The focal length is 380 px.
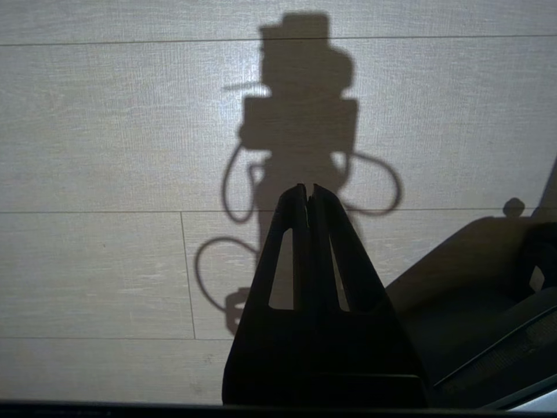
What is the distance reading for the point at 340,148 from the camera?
1.459 feet

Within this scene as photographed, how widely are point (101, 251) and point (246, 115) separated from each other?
26.1 centimetres

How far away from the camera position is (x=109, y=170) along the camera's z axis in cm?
45.6

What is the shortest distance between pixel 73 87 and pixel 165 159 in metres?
0.127

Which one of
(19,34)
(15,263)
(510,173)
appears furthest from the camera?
(15,263)

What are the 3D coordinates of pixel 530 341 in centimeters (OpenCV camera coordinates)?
(19.5, 10.3, 29.1)

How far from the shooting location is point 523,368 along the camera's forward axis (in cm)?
27.8

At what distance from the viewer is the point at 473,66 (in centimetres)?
41.3

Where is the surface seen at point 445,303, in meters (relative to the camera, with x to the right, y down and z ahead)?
(0.217, 0.122, 0.490)

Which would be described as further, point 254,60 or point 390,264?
point 390,264

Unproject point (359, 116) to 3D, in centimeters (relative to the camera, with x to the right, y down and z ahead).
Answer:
(9.2, -10.5, 43.2)

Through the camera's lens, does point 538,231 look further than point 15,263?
No

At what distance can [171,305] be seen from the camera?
520 mm

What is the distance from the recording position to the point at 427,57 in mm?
411

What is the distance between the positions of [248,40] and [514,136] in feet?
1.057

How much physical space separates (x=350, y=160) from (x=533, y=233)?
24.4cm

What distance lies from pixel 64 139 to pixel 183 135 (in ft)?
0.469

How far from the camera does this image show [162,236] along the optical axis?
48.3 centimetres

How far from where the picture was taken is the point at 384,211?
18.49 inches

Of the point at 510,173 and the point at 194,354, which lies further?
the point at 194,354

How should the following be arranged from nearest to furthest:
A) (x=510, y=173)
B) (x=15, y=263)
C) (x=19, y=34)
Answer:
(x=19, y=34) < (x=510, y=173) < (x=15, y=263)

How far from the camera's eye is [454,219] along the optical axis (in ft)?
1.550

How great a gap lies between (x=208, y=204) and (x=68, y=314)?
26.9 cm
